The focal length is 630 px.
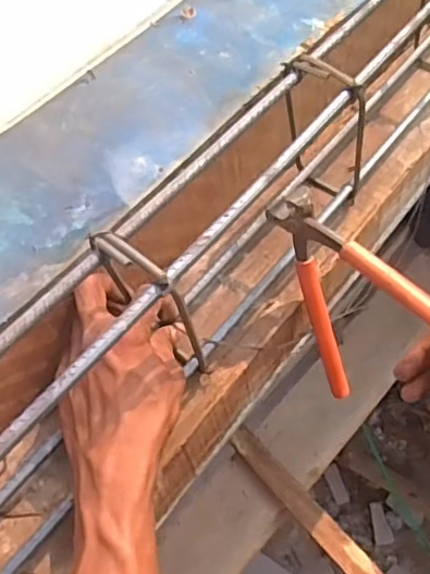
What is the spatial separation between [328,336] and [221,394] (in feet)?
0.377

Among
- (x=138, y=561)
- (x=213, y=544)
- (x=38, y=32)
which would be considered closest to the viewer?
(x=138, y=561)

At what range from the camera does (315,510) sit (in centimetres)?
144.4

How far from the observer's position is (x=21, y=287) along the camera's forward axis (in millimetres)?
461

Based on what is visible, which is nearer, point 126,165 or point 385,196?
point 126,165

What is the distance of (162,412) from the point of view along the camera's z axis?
437mm

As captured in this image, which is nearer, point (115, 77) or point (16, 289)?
point (16, 289)

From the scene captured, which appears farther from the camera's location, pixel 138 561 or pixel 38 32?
pixel 38 32

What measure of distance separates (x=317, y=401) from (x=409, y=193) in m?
1.119

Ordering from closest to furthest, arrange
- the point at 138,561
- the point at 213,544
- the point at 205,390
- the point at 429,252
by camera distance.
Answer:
the point at 138,561 → the point at 205,390 → the point at 213,544 → the point at 429,252

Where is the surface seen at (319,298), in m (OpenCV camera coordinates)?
(0.089, 0.010, 0.537)

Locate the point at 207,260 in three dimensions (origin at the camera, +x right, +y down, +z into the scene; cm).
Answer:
(-0.6, -2.4, 57.3)

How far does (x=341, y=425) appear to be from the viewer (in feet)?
5.447

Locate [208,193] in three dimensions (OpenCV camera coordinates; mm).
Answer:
(-6, -83, 557)

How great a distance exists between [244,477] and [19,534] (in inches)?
43.31

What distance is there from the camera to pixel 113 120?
1.781 feet

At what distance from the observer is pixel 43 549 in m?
0.457

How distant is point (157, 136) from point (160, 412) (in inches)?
9.10

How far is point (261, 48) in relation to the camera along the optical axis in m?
0.585

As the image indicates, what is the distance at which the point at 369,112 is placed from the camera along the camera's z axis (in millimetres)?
660

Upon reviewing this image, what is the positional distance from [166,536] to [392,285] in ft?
4.032

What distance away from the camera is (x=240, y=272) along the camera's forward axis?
56.8cm

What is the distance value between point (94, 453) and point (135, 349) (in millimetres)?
71
